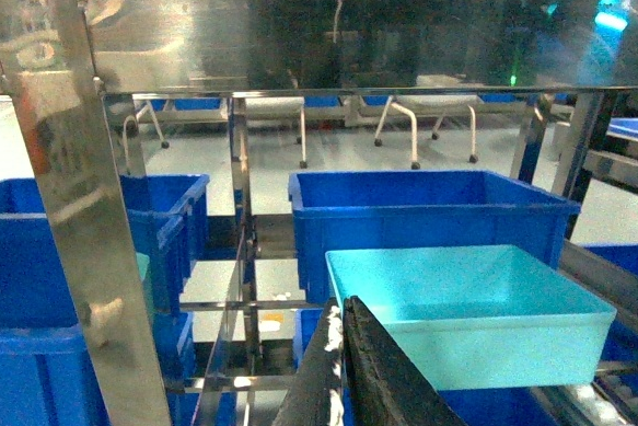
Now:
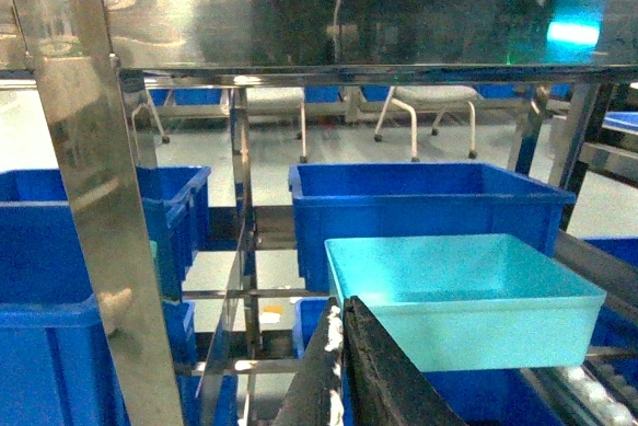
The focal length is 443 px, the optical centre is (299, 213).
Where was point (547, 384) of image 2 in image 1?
[556, 403]
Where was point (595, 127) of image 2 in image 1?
[600, 135]
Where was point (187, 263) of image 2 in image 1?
[185, 273]
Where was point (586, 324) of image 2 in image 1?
[595, 342]
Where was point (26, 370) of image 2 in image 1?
[14, 398]
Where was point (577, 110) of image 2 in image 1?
[580, 117]
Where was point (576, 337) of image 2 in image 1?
[586, 355]
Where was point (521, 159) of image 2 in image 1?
[524, 166]
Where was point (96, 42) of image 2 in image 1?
[78, 62]
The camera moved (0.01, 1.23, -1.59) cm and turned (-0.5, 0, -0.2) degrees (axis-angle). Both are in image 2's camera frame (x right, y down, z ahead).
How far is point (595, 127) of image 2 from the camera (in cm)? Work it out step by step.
Same point in image 1: (600, 135)
Lens distortion: small
Corrected for the turn = (600, 135) rotated by (0.5, 0, 0.2) degrees = (601, 132)
Parallax in x = 601 - 595 = 6 px, too small to triangulate
Depth ≈ 95.4 cm
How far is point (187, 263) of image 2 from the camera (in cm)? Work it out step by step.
Same point in image 1: (185, 273)
Lens distortion: small
Corrected for the turn = (185, 273) rotated by (0.5, 0, 0.2) degrees = (185, 269)
Parallax in y = 269 - 263 = 6 px, too small to triangulate
Depth ≈ 84.0 cm
